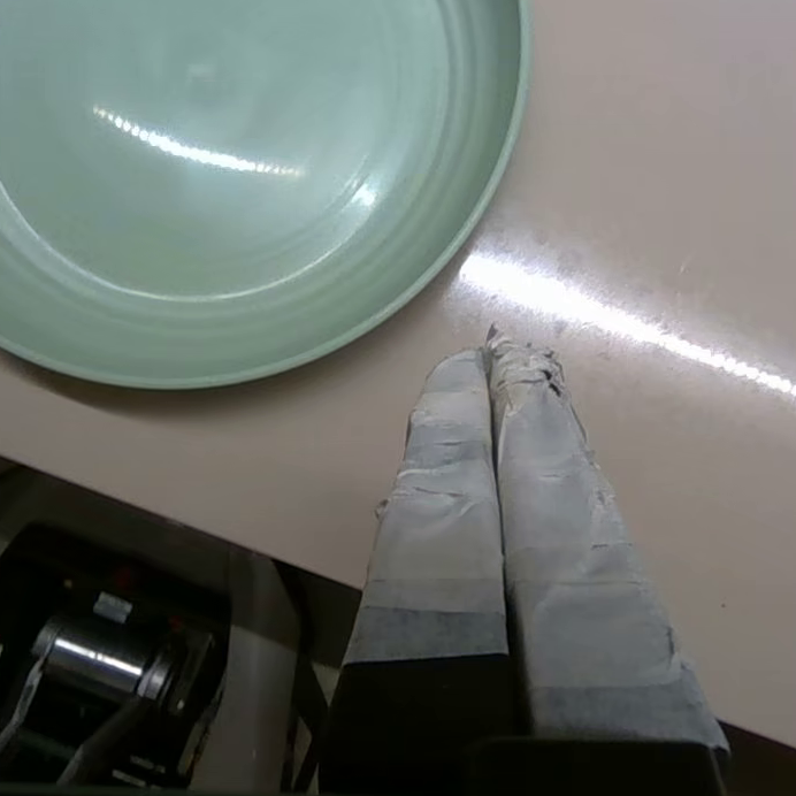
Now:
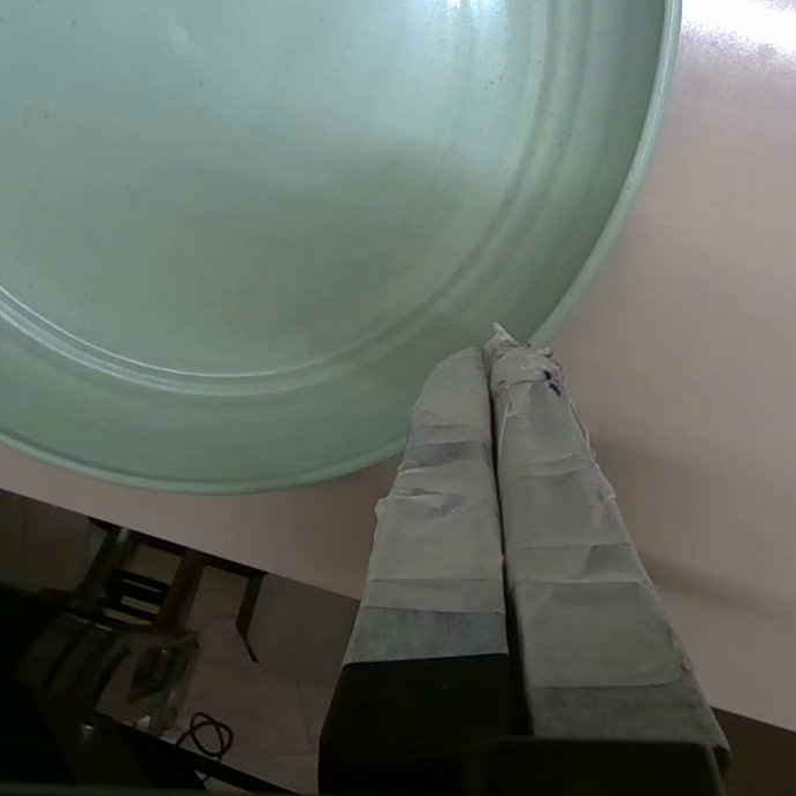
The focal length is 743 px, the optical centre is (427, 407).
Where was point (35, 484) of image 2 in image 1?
out of view
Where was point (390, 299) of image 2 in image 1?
[328, 272]
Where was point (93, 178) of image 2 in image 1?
[110, 173]
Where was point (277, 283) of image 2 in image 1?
[240, 259]
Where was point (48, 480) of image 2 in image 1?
[4, 428]
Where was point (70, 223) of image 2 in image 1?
[84, 204]
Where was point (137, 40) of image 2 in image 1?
[164, 85]
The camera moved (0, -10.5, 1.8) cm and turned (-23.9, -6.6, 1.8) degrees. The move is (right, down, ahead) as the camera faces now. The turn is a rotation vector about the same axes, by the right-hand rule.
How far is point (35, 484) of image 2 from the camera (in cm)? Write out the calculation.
In image 1: out of view, so can't triangulate
Depth ≈ 20.5 cm
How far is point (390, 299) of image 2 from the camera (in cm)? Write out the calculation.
In image 1: (328, 272)
Lens distortion: small
Without the rotation = (328, 272) rotated by (23.9, 6.6, -1.8) degrees = (395, -92)
Disparity in y = -92 - 299 = -391 px
Pixels from centre = -92 - 407 = -499 px
Depth = (focal length * move down - pixels from centre * move ahead) / disparity = (743 * (-10.5) - (-499) * 1.8) / (-391) = (-7801.5 - (-898.2)) / (-391) = -6903.3 / (-391) = 17.7 cm
